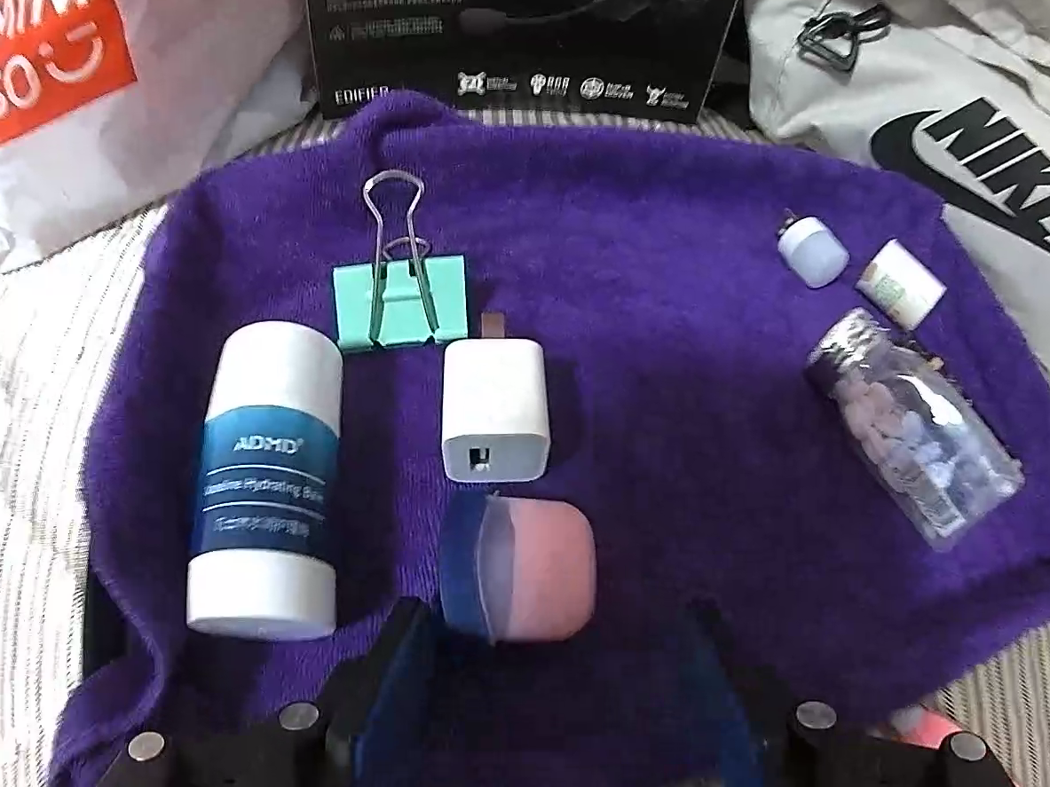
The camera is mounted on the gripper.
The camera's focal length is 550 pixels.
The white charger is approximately 2.5cm in width.
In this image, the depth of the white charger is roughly 13.1cm.
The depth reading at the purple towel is 19.3cm.
